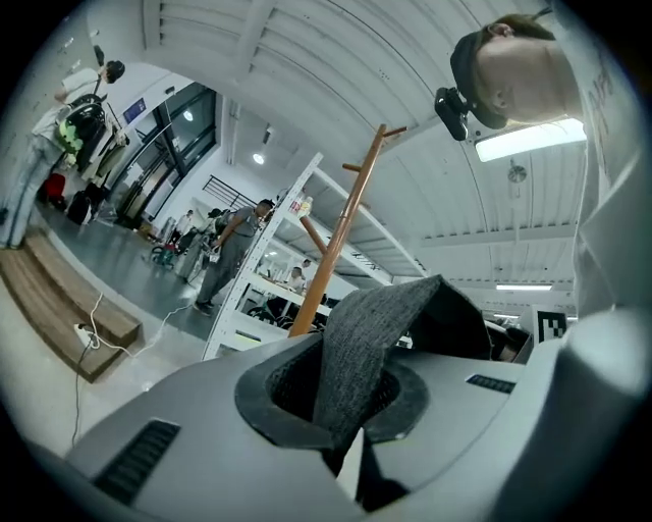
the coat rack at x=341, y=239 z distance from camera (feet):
1.0
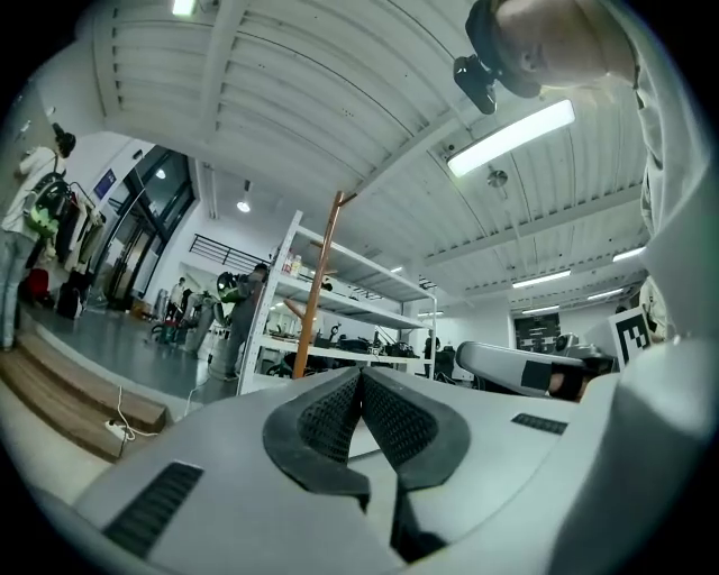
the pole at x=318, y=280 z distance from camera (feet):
1.8
